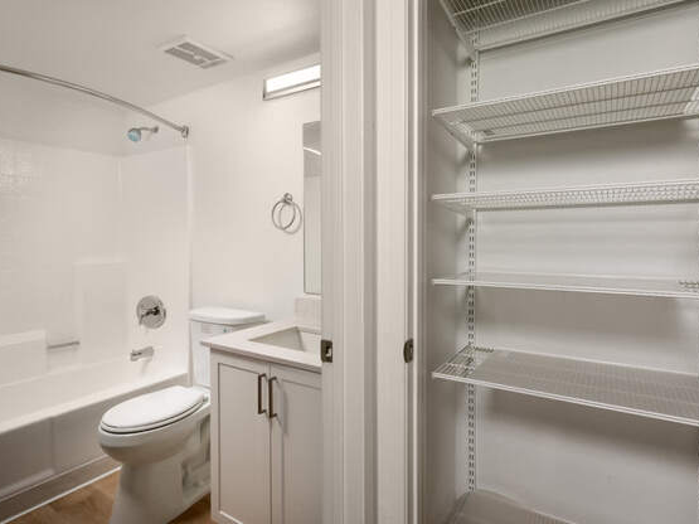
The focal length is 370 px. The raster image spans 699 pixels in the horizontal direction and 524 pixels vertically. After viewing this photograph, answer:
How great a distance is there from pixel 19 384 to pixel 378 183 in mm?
2719

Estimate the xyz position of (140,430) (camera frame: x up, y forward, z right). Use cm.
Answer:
(-71, 162, -87)

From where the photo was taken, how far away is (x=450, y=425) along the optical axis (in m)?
1.40

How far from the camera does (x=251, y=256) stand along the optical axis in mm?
2340

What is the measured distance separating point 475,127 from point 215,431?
1.66 metres

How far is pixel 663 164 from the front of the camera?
114cm

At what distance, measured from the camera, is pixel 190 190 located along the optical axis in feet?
8.65

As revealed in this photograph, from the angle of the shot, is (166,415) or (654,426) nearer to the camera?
(654,426)

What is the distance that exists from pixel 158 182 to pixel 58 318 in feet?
3.75

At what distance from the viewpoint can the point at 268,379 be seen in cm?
149

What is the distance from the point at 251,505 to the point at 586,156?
6.24 feet

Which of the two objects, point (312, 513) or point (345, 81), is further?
point (312, 513)

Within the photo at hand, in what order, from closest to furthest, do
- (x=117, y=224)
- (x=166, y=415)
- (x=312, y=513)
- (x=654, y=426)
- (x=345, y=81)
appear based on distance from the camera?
(x=345, y=81)
(x=654, y=426)
(x=312, y=513)
(x=166, y=415)
(x=117, y=224)

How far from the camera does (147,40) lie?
2.00m

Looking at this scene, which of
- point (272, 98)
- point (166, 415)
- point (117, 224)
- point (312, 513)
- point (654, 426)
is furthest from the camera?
point (117, 224)

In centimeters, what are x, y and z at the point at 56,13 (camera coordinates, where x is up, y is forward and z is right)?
(113, 178, -133)

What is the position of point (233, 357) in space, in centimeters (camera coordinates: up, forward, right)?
(-40, 161, -49)

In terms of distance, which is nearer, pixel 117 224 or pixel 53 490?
pixel 53 490

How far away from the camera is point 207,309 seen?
2.38 metres

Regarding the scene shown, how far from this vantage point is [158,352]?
9.05ft

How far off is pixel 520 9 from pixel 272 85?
1.35 metres

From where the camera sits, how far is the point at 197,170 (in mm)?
2608

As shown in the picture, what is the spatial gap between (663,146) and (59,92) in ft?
11.0
